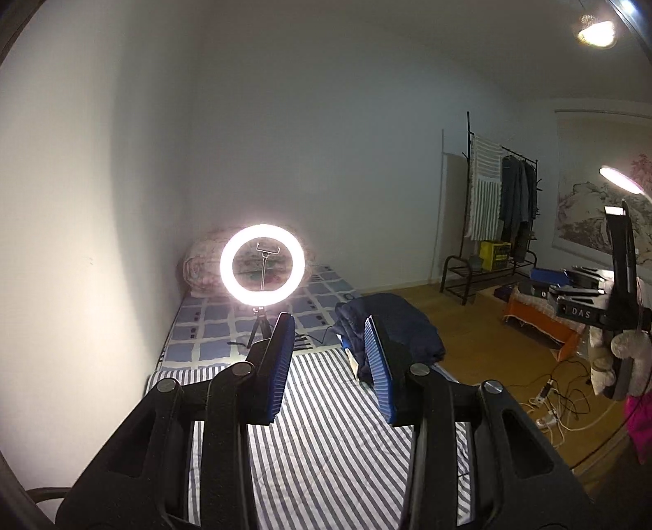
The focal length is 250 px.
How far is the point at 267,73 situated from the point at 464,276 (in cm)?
248.4

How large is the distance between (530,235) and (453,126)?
4.671ft

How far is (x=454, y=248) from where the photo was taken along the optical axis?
2.48 metres

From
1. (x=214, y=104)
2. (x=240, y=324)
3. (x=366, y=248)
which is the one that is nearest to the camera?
(x=240, y=324)

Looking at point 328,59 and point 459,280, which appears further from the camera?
point 459,280

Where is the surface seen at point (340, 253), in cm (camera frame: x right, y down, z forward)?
(12.3, -9.4, 210.5)

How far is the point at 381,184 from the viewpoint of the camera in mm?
2055

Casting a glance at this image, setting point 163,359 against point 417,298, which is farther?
point 417,298

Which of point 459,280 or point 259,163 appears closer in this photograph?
point 259,163

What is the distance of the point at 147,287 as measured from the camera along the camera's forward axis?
76.7 cm

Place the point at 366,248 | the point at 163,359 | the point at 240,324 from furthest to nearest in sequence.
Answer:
the point at 366,248
the point at 240,324
the point at 163,359

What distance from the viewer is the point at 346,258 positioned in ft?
6.99

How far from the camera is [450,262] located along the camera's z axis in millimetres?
2378

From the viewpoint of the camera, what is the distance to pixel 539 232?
241.7 cm

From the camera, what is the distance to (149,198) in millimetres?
806

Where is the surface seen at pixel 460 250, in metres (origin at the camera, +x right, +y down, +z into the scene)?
(1.361, -0.138, 2.329)

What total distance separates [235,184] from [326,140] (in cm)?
77.9

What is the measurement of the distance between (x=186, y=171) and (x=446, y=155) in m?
2.33

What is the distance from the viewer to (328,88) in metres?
1.69

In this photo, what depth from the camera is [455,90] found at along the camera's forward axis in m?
1.97

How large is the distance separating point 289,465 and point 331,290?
1.14 meters

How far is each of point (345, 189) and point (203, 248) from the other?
1190 millimetres

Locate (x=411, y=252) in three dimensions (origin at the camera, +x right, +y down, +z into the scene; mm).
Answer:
(815, -117, 2331)
